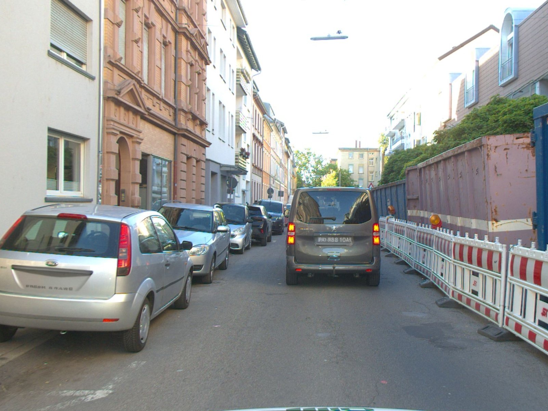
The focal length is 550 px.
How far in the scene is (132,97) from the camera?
16.2 metres

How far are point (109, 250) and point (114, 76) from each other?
10403mm

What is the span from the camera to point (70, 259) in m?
5.55

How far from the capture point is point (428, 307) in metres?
8.71

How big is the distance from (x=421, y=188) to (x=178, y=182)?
10.4 metres

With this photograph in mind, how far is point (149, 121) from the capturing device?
60.2 feet

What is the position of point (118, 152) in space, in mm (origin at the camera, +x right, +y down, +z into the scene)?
(-4156, -1358, 15024)

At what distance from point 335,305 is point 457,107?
124 ft

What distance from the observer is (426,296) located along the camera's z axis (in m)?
9.71

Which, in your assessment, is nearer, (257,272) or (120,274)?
(120,274)

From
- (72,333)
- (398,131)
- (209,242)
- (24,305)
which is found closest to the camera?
(24,305)

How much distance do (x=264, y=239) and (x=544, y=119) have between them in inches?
636

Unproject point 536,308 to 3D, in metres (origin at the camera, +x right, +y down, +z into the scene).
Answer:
(2.89, 1.08, 5.95)

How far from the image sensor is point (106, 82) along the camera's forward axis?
47.7 ft

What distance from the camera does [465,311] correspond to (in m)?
8.34

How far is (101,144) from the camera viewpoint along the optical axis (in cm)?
1425

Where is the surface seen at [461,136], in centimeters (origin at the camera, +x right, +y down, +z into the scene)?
(651, -229, 1891)

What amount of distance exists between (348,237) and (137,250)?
5.09 metres

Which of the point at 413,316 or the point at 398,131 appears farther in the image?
the point at 398,131

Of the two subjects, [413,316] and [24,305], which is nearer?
[24,305]

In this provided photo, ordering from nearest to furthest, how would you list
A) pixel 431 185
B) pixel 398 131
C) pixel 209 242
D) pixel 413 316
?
pixel 413 316
pixel 209 242
pixel 431 185
pixel 398 131

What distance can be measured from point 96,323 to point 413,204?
11864mm

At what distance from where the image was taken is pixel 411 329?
6978 millimetres
